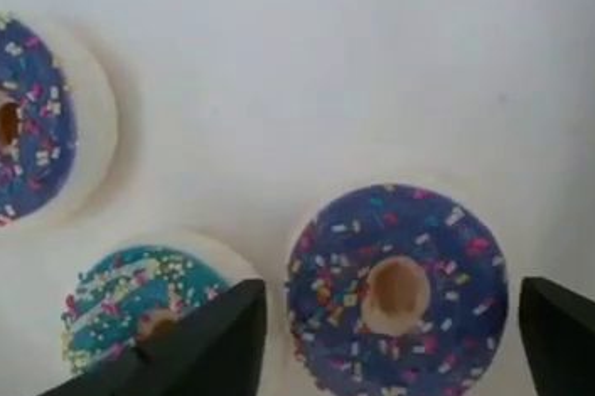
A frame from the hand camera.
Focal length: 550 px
If the two vertical halves of the frame changed places, would the blue sprinkled donut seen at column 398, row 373 be found to the left of the centre line?
yes
Panning which way, left or right, would be sensible if you want the white plate seen at column 499, row 46 centred in the shot?
right
Say someone nudges the blue sprinkled donut straight away from the middle of the picture. Would it slide right or left?
right
If I flick the white plate seen at column 499, row 46 sideways toward whichever left-or-right border of the image is farthest, does it go left or right?
left
